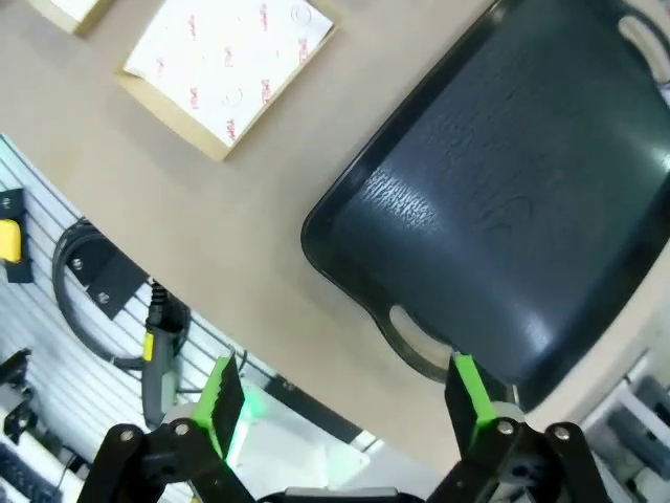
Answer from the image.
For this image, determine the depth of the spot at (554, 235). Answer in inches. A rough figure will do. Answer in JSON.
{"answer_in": 12}

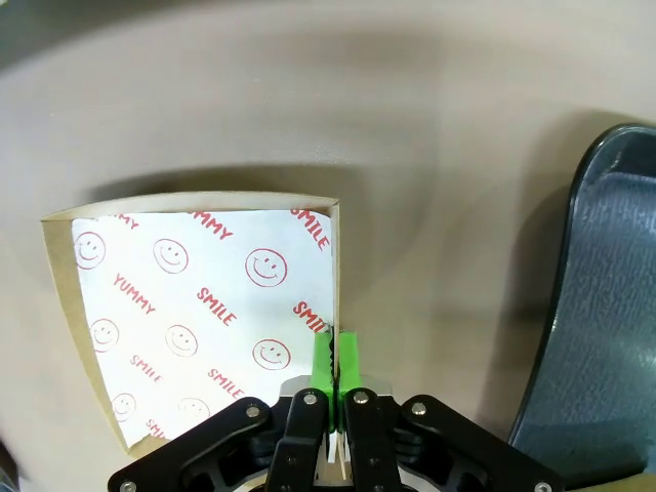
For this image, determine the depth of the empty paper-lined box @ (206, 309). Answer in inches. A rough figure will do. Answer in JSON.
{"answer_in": 6}

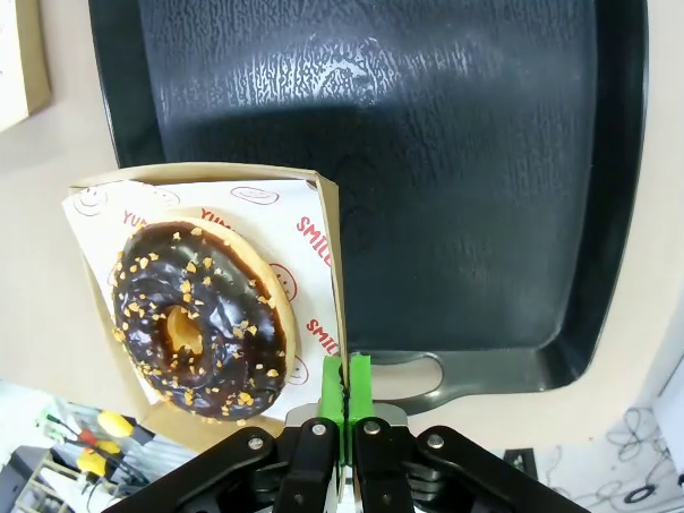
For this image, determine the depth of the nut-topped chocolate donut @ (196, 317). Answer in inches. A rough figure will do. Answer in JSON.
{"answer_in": 5}

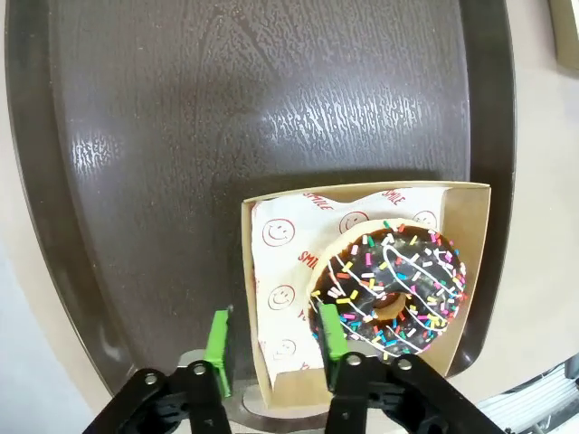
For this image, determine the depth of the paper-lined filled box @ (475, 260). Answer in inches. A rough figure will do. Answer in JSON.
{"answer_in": 7}

